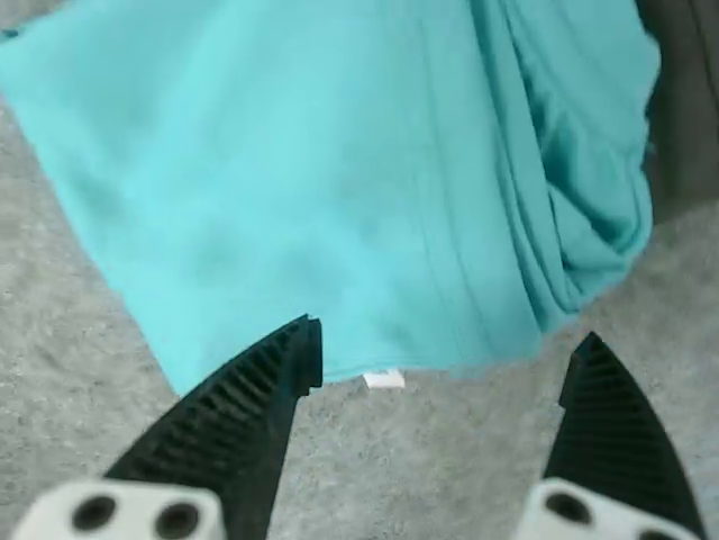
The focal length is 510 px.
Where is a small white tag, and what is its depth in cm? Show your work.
Location: (385, 380)
Edge pixels: (364, 381), (404, 378)
Apparent size = sqrt((404 - 364)^2 + (381 - 378)^2) = 40 px
Physical size: about 1.7 cm
Depth = focal length * physical size / apparent size = 510 * 1.7 / 40 = 21.7 cm
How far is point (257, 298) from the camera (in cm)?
20.3
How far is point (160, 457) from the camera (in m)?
0.085
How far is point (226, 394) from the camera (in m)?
0.100
